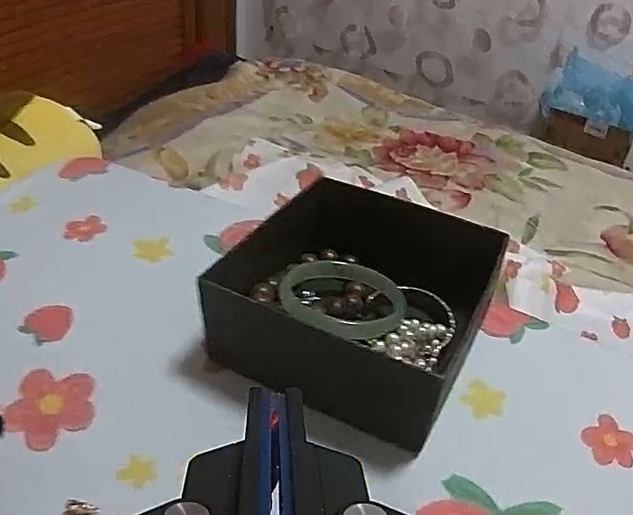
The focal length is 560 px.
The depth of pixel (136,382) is 11.2 inches.
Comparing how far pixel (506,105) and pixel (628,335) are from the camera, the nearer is pixel (628,335).
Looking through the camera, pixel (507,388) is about 11.5 inches away.
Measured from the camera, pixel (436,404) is 9.1 inches away.
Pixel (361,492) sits 3.5 inches from the camera.
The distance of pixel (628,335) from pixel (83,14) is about 45.5 inches.
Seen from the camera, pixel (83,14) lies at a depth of 39.8 inches.
